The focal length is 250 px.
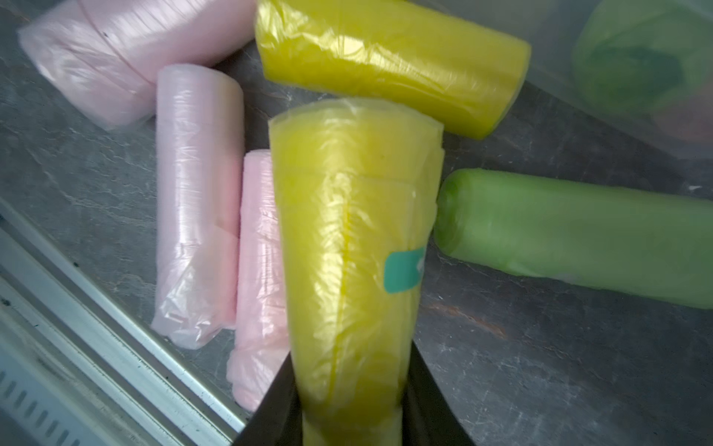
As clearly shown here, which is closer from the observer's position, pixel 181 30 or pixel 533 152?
pixel 181 30

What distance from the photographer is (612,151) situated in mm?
157

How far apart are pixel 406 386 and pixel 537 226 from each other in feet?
0.335

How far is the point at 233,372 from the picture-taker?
132 mm

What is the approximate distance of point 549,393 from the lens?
0.170 metres

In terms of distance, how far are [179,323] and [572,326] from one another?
0.241m

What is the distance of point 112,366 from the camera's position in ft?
0.628

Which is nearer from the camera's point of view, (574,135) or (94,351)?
(574,135)

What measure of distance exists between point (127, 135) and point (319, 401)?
21.2 cm

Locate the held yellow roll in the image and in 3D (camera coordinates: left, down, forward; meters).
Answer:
[355,231], at (-0.001, 0.004, 0.063)

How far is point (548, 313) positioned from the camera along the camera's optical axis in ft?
0.546

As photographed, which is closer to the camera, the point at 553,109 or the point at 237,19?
the point at 237,19

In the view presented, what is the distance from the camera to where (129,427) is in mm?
193

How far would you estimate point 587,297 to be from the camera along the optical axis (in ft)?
0.538

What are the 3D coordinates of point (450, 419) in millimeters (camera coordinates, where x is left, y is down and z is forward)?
(-20, 39, 51)

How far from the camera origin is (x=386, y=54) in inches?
4.65

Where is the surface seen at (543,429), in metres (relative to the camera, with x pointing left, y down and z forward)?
(-0.132, 0.137, 0.172)

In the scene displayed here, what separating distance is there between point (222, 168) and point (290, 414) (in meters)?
0.118
